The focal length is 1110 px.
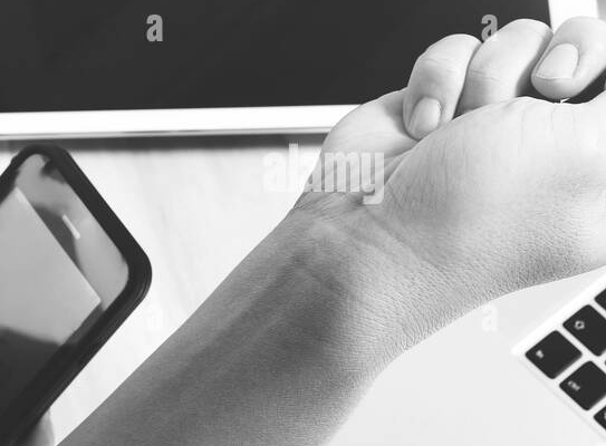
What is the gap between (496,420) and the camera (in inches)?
22.0

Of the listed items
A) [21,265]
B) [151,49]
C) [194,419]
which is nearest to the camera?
[194,419]

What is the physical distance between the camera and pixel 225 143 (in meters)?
0.65

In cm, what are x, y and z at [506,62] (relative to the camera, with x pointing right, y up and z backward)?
(9, 7, -50)

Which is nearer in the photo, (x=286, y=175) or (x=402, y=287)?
(x=402, y=287)

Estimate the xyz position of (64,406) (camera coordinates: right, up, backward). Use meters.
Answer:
(-0.12, -0.10, -0.58)

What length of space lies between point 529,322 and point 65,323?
0.78 feet

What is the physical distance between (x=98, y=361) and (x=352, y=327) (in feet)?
0.63

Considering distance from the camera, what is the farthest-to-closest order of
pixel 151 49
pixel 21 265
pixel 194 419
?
pixel 151 49 > pixel 21 265 > pixel 194 419

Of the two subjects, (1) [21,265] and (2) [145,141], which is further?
(2) [145,141]

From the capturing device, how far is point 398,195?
0.47 m

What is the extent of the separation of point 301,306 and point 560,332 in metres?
0.18

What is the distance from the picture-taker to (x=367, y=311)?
18.0 inches

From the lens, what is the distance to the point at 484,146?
455mm

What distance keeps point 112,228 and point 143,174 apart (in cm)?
13

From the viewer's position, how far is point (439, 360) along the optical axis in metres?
0.57

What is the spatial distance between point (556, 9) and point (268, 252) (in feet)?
0.84

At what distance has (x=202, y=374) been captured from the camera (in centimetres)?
46

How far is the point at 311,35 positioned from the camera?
646 mm

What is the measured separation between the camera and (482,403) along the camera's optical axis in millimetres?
562

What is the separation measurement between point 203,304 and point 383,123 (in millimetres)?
119

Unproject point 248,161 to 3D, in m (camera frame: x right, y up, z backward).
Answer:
(-0.03, 0.04, -0.64)

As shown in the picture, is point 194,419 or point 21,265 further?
point 21,265
